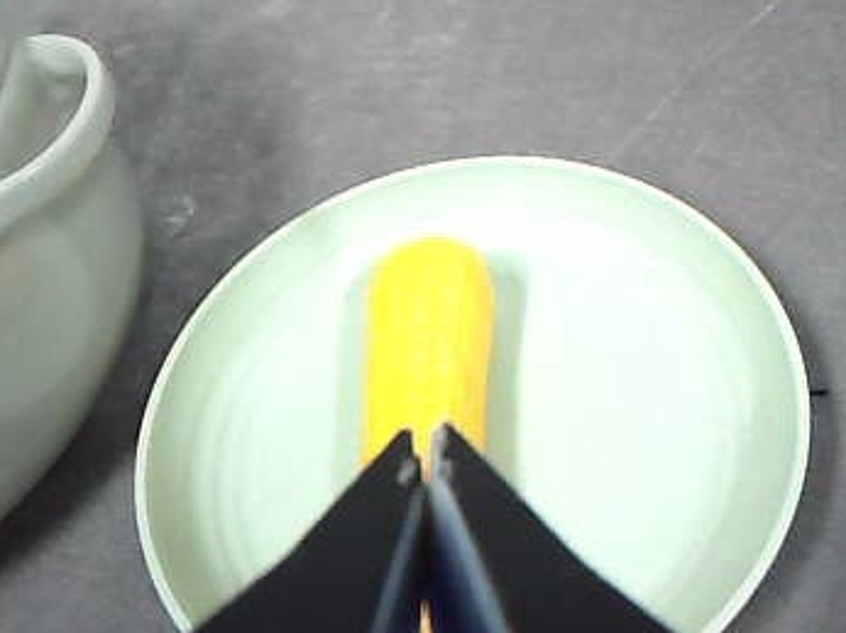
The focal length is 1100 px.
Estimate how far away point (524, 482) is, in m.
0.333
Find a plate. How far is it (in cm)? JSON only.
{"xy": [654, 370], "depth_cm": 34.8}
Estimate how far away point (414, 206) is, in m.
0.396
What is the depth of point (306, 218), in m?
0.393
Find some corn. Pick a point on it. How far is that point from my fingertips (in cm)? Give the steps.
Where the fingertips would meet: pixel (426, 456), depth ≈ 13.4 cm
Corn: pixel (431, 323), depth ≈ 33.3 cm
Forward = object depth - fingertip depth = 33.3 - 13.4 = 19.9 cm
Right of the fingertips ≈ 0.1 cm
Down from the fingertips ≈ -0.2 cm
Distance = √(forward² + right² + down²) = √(19.9² + 0.1² + (-0.2)²) = 19.9 cm
